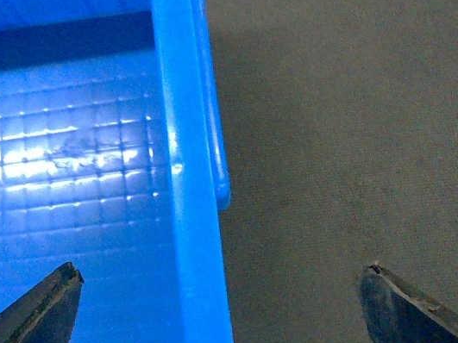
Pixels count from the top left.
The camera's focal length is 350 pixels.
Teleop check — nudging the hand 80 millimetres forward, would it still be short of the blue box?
yep
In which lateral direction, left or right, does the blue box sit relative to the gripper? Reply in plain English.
Looks like left.
